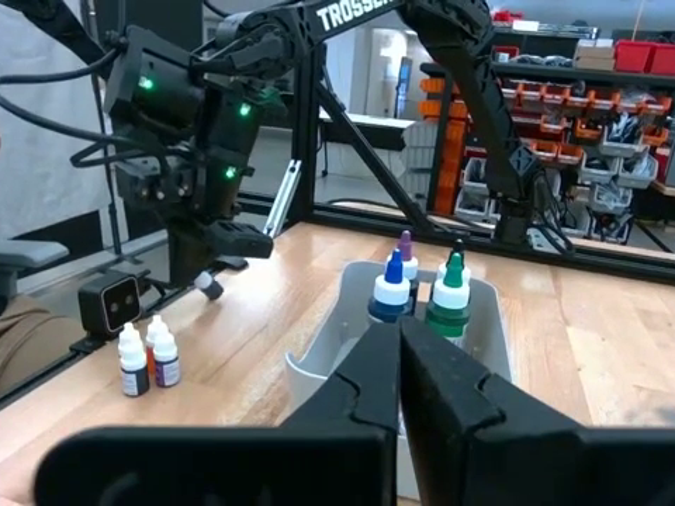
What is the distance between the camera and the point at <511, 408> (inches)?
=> Around 2.4 inches.
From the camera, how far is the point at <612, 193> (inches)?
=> Roughly 77.9 inches.
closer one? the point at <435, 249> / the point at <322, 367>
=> Closer: the point at <322, 367>
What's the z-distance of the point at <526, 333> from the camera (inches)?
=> I'd say 19.1 inches.
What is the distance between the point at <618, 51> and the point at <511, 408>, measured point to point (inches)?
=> 89.7 inches or so.
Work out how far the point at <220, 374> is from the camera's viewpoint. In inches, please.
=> The camera is 15.3 inches from the point at <220, 374>.
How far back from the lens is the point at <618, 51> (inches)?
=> It's about 72.3 inches away.
